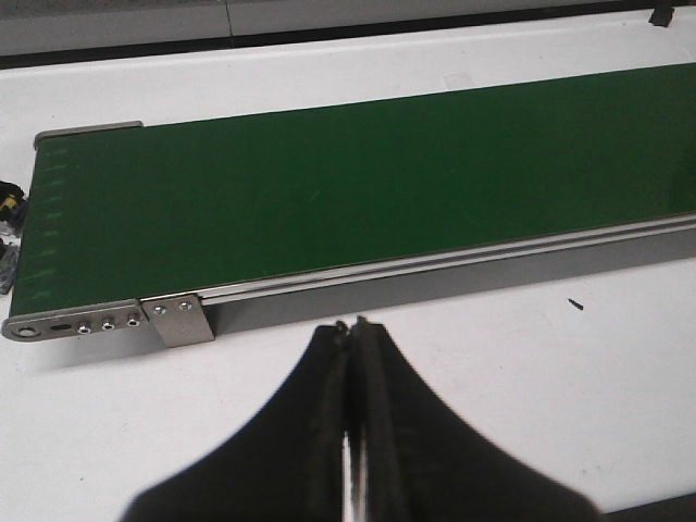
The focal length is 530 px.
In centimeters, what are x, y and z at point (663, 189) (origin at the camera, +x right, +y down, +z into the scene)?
(23.1, -3.6, 39.7)

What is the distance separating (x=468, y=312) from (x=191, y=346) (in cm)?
20.9

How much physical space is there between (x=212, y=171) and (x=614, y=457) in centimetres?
34.0

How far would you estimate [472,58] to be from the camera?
58.3 cm

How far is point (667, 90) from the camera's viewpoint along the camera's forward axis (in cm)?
45.9

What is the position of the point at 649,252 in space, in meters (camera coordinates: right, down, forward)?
(0.252, 0.012, 0.453)

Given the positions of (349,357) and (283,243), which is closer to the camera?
(349,357)

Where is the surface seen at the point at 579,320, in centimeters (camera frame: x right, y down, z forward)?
(17.7, 6.3, 41.5)

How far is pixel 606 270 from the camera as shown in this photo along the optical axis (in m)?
0.442

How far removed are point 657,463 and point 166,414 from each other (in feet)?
1.080

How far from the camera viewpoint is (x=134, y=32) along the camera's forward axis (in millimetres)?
542

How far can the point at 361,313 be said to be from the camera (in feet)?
1.353

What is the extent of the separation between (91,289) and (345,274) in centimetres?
15.8

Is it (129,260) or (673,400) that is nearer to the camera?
(129,260)

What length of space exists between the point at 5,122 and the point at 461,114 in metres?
0.416

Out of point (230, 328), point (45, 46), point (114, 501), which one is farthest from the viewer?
point (45, 46)

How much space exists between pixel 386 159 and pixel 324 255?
97 mm

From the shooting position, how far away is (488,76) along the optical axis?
56.7cm

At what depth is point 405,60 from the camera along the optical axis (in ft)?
1.891

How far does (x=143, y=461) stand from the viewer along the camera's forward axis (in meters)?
0.348

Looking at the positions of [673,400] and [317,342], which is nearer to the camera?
[317,342]

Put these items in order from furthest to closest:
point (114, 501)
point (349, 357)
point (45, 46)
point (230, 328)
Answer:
point (45, 46) → point (230, 328) → point (114, 501) → point (349, 357)

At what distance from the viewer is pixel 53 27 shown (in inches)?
20.49
